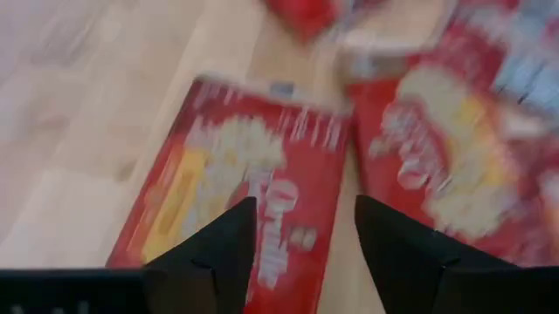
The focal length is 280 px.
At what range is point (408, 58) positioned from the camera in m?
0.216

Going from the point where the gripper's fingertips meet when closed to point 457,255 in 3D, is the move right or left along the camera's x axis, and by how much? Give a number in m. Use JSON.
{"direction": "right", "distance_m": 0.027}

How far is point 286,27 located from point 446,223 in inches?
6.98

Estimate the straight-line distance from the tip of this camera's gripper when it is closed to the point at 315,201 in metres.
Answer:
0.056

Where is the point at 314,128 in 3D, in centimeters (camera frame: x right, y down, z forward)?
(2.1, -2.0, 18.4)

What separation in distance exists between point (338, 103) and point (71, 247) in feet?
0.591

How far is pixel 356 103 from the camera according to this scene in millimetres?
192

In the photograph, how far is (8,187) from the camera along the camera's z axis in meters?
0.151

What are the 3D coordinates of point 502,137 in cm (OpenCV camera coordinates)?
(15.7, -1.6, 19.9)

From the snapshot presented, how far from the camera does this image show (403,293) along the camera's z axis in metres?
0.071

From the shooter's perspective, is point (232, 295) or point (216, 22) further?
point (216, 22)

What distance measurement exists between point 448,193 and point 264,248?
0.116 meters

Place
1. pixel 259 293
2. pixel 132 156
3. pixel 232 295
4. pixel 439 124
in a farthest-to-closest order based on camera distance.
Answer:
pixel 439 124 > pixel 132 156 > pixel 259 293 > pixel 232 295

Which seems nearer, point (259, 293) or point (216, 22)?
point (259, 293)

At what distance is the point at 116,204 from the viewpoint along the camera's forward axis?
155 millimetres

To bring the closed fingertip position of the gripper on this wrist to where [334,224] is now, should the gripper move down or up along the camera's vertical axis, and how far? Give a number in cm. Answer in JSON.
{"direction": "down", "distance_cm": 1.9}

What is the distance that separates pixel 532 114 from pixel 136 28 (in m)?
0.305

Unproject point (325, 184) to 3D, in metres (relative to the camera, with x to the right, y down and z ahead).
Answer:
(0.026, 0.015, 0.169)

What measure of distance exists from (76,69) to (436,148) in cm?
23.8

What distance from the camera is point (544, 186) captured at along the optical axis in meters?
0.187

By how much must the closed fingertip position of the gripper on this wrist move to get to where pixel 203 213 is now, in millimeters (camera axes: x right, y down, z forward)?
(-54, 11, 48)

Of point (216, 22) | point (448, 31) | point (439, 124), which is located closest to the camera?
point (439, 124)

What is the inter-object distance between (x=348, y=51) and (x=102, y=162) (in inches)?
7.32

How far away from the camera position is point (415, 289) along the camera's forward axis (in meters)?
0.066

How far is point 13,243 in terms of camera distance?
0.467 ft

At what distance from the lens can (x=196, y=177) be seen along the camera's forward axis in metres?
0.164
